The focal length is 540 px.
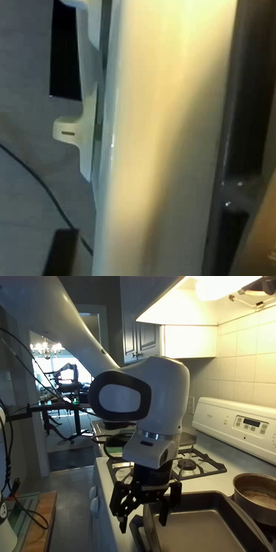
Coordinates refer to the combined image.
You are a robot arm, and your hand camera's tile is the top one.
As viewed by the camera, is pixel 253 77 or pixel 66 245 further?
pixel 253 77

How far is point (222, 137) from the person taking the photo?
0.766ft

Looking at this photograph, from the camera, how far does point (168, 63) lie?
22.6cm

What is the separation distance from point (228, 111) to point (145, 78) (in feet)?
0.12

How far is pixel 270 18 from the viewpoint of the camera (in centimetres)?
21.4

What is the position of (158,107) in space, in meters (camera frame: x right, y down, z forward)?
(0.009, -0.013, 0.231)

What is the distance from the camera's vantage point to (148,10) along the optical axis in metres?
0.22

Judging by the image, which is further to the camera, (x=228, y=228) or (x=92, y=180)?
(x=92, y=180)

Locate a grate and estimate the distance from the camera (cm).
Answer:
(257, 22), 21.6 cm

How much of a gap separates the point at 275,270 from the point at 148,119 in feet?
0.30

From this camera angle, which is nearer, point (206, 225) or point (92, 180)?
point (206, 225)

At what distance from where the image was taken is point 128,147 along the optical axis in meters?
0.24

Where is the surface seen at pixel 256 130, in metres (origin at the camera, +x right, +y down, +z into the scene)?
(0.049, -0.003, 0.227)

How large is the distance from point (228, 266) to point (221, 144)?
0.06 metres

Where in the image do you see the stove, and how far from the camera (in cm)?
[170,95], 23.0 cm

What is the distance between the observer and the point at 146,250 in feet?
0.82

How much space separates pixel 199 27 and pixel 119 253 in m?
0.11

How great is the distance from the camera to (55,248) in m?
0.14

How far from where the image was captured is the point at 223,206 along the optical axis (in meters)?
0.24
